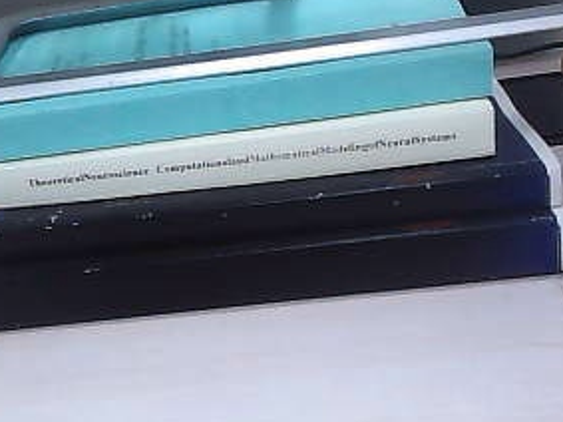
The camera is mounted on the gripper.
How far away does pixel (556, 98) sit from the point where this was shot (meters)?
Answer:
0.594 m.
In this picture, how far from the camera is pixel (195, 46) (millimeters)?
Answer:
467 mm.
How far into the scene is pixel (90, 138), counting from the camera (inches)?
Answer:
16.7 in.
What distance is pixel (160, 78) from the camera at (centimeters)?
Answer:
42.4 cm.
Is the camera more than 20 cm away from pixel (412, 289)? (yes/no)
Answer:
Yes.
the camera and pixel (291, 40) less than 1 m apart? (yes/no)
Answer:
Yes.
